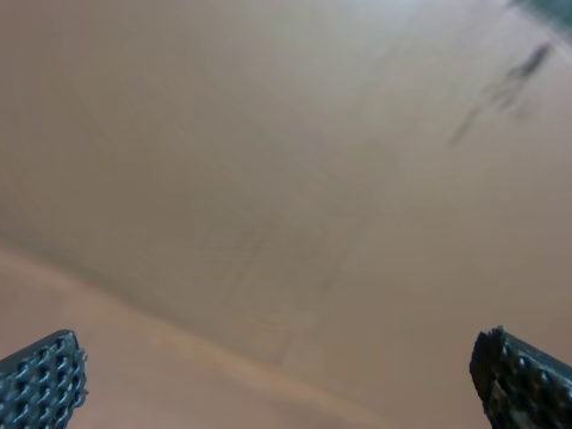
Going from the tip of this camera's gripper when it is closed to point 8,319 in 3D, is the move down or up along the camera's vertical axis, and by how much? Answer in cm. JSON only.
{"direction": "down", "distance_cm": 8.8}

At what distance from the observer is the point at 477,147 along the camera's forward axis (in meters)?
0.71

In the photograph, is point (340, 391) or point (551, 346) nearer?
point (340, 391)

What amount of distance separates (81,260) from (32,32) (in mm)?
333

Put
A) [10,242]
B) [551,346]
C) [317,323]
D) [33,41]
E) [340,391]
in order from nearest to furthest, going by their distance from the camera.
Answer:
[33,41] → [10,242] → [317,323] → [340,391] → [551,346]

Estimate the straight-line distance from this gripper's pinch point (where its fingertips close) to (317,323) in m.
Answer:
0.64

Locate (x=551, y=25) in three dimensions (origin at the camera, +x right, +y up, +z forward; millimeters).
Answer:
(461, 329, 686)

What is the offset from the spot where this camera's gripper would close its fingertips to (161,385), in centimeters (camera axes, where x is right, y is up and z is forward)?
(-15.3, -18.3, 38.7)

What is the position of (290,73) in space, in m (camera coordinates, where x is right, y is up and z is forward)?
(0.006, 0.218, 0.598)

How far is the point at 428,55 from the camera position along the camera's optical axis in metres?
0.64

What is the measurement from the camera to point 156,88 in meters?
0.56

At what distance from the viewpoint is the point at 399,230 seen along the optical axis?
0.71 meters

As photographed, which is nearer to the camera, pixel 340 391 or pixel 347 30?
pixel 347 30

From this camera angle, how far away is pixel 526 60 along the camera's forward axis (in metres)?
0.69

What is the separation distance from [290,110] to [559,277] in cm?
67.5

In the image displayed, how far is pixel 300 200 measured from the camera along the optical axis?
0.65 metres

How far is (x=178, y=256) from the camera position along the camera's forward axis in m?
0.62

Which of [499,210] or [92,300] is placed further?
[499,210]

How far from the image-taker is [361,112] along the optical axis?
63.9 centimetres

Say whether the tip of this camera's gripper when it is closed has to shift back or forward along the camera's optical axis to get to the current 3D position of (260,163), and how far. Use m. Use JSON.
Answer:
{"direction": "forward", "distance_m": 0.525}

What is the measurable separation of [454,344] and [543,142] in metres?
0.43

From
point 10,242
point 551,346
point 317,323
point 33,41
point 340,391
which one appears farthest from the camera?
point 551,346

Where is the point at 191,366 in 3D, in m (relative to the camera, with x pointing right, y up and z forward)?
(-0.139, -0.222, 0.560)

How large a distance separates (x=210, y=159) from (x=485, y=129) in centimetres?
48.9

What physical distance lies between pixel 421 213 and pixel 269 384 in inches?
15.71

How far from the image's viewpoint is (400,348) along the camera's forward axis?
2.540 feet

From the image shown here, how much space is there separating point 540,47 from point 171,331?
79.7cm
